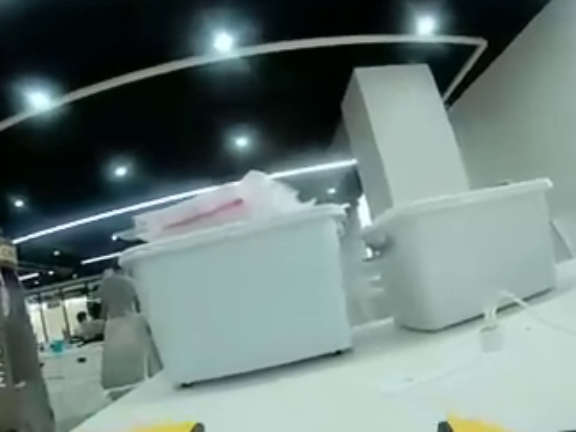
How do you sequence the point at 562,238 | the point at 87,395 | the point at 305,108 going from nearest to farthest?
the point at 562,238
the point at 87,395
the point at 305,108

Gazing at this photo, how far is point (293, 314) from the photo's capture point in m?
0.66

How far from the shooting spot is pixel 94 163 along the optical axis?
4053 mm

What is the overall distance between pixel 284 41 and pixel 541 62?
2227mm

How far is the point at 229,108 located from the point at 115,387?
2.95m

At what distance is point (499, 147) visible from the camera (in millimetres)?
3410

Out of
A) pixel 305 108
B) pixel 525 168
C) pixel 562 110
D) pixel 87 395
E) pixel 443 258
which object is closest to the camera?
pixel 443 258

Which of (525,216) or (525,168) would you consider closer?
(525,216)

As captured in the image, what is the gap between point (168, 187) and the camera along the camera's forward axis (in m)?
5.04

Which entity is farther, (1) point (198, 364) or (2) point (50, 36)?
(2) point (50, 36)

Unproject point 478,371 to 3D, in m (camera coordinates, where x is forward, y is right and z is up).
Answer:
(0.357, 0.215, -0.175)

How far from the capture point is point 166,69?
2.76 metres

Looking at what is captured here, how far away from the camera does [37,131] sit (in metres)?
3.18

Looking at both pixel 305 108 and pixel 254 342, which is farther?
pixel 305 108

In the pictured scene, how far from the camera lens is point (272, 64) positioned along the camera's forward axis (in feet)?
10.77

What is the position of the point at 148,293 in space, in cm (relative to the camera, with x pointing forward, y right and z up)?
(64.7, -26.1, -13.9)

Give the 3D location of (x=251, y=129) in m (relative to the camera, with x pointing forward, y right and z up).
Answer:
(4.284, -0.442, 1.014)

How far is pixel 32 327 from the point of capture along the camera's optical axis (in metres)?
0.24

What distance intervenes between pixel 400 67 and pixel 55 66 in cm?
305.3

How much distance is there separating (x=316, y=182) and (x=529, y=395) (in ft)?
17.91

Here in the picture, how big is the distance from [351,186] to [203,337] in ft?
16.86

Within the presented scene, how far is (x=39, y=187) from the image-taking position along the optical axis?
13.361ft

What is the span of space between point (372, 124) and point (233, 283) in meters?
2.63
